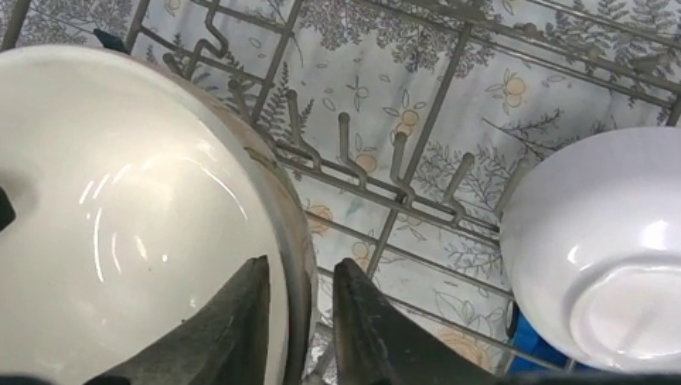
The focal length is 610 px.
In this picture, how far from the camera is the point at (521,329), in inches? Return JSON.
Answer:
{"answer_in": 13}
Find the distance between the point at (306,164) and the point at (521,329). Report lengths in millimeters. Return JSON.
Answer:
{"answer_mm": 151}
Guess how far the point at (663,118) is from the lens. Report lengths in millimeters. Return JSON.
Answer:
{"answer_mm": 342}
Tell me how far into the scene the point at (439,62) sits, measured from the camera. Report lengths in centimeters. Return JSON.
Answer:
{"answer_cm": 36}
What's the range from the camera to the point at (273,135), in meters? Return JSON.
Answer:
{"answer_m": 0.37}
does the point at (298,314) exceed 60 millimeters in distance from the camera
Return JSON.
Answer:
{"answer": true}
